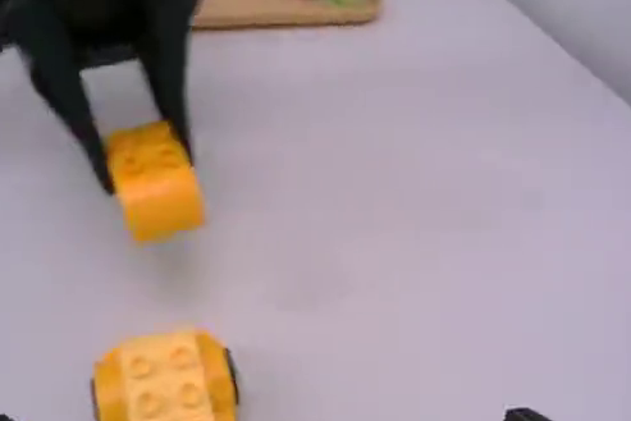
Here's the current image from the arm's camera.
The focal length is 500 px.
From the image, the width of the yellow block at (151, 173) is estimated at 3 cm.
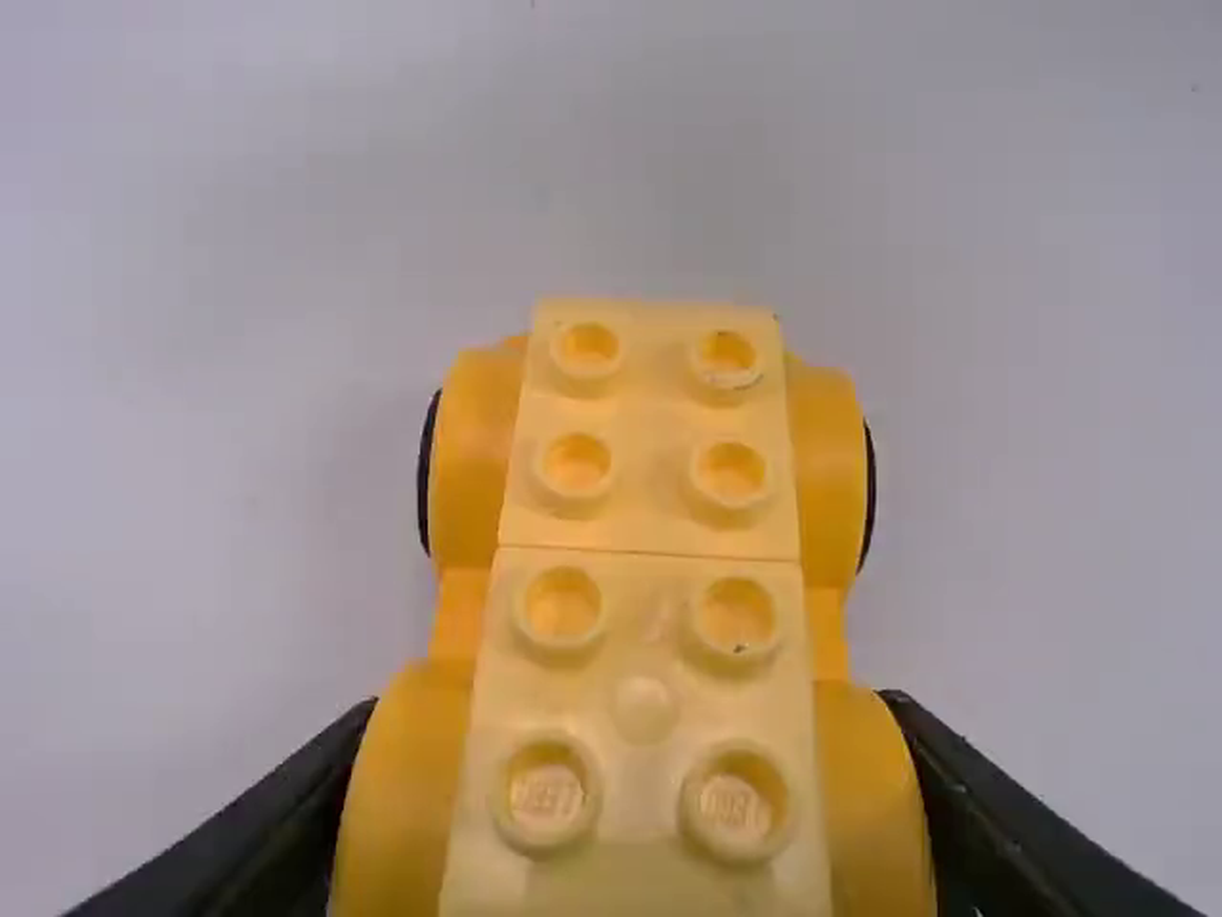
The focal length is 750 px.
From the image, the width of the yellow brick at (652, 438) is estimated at 3 cm.
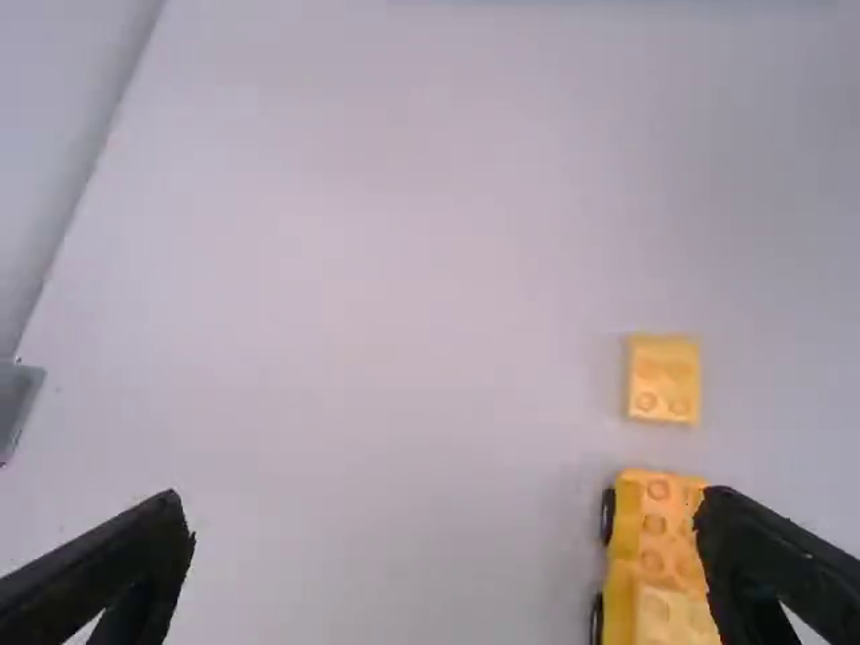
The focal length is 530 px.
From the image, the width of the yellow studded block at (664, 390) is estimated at 3 cm.
